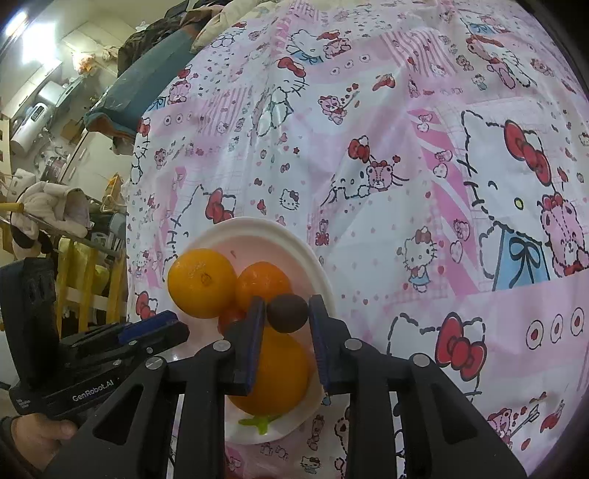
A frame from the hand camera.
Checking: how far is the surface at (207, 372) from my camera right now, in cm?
About 6.2 centimetres.
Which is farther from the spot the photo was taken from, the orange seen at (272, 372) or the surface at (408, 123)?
The surface at (408, 123) is further.
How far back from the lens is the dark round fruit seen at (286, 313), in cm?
11.2 centimetres or so.
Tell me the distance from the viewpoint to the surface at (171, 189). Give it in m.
Close to 0.285 metres.
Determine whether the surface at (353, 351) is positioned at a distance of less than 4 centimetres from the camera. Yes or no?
No.
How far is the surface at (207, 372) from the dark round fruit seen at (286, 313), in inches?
I get 2.2 inches.
